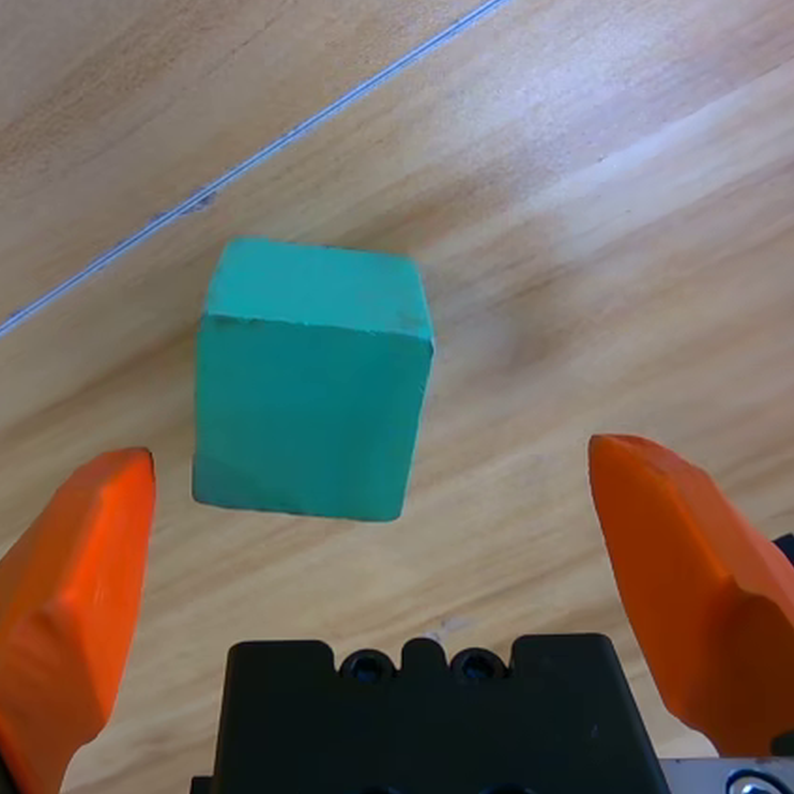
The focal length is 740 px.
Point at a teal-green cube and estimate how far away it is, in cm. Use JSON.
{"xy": [314, 378], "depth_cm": 12.7}
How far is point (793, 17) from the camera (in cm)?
13.2
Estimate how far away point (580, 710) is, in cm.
6.9
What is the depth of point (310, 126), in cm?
14.3
